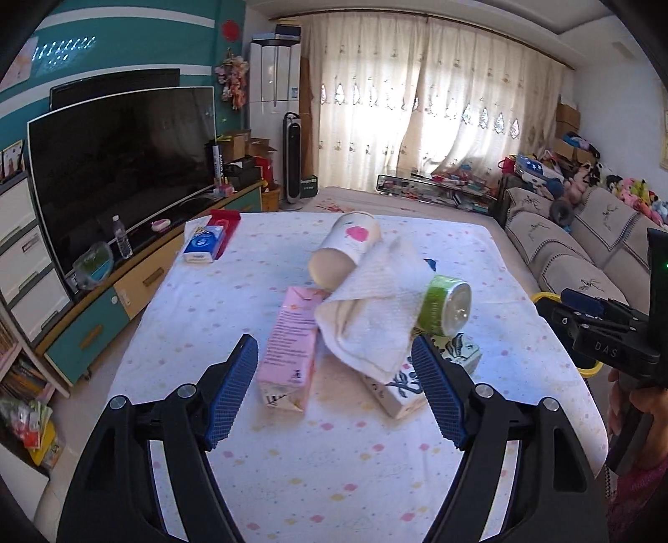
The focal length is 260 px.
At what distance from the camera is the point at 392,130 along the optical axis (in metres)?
2.411

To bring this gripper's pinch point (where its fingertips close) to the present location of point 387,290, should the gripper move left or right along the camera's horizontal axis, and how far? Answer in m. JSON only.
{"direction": "right", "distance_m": 0.050}

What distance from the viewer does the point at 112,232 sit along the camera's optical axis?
0.980 meters

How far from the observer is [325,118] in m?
2.477

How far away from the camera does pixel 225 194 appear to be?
5.559 ft

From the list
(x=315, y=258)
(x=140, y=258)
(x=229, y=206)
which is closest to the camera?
(x=315, y=258)

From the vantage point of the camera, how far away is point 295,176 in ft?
7.817

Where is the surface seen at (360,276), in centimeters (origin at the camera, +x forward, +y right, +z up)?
(22.5, 2.6, -0.2)

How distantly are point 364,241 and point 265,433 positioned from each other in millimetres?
203

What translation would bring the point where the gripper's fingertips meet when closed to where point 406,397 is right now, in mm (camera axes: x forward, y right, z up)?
(55, 61, -64)

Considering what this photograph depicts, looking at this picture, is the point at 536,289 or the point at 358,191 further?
the point at 358,191

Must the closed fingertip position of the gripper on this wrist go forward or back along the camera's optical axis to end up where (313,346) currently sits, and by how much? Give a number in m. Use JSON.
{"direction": "forward", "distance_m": 0.072}

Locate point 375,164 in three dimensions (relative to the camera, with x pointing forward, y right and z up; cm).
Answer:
(266.0, 49.1, 122.9)

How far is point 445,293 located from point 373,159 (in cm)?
277.5

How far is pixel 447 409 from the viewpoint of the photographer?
0.229ft

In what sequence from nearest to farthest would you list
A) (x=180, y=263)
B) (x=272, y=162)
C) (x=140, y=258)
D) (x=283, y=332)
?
(x=283, y=332) → (x=180, y=263) → (x=140, y=258) → (x=272, y=162)

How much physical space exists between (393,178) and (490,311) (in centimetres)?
240.0

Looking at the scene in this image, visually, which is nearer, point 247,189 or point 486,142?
point 247,189

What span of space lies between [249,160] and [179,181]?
0.657 m

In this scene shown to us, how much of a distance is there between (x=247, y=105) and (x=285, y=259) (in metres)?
2.396

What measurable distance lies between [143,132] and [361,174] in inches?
89.19

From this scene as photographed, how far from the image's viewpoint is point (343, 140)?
101.68 inches

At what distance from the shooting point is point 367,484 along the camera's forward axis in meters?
0.147

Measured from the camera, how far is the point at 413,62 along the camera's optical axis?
1888mm

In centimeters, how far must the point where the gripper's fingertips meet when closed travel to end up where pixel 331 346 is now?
7.8

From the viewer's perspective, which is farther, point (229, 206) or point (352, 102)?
point (352, 102)

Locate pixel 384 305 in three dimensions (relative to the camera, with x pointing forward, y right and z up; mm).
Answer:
(219, 46, -27)
